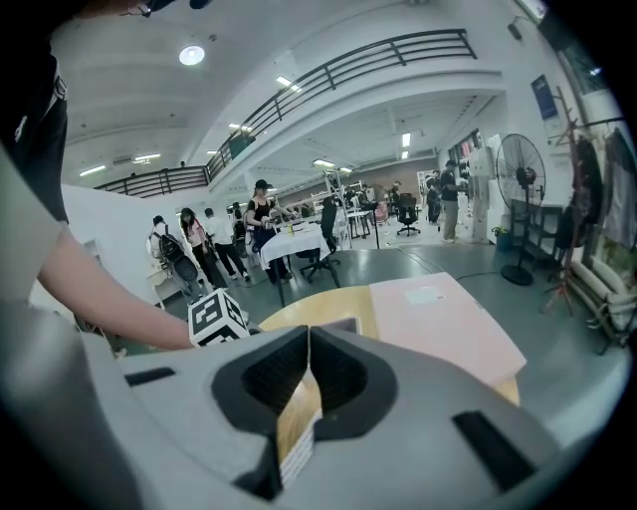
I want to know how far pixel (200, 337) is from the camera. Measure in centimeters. Its depth is about 16.5 cm.
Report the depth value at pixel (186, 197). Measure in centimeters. The depth is 377.0 cm.
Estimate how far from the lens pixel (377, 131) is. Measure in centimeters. 296.0 cm, roughly.
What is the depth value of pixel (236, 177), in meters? 3.541 m from the camera.
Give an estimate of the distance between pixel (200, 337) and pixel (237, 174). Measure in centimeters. Close to 437.6 cm.
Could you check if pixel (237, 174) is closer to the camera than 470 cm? Yep.
